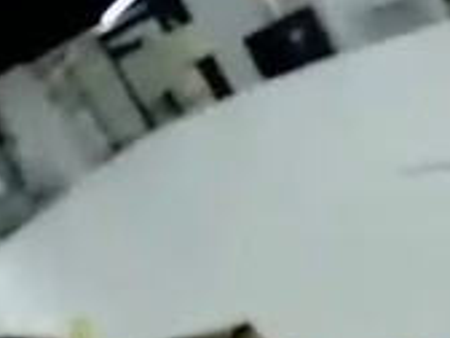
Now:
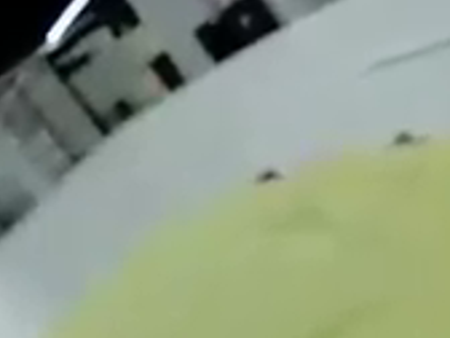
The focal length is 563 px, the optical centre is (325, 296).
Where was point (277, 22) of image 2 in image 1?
[329, 47]
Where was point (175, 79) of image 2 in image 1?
[221, 86]
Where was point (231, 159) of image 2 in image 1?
[224, 256]
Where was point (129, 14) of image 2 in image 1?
[181, 11]
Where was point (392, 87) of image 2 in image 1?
[423, 214]
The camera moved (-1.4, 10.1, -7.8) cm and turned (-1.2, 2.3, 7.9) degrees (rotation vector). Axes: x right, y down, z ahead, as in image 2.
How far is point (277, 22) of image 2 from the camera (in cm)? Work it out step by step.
In image 1: (329, 47)
Lens distortion: too large to triangulate
Depth by eye ≈ 265.0 cm
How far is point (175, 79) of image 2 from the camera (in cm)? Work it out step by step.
In image 1: (221, 86)
Lens distortion: too large to triangulate
Depth by eye ≈ 344.1 cm
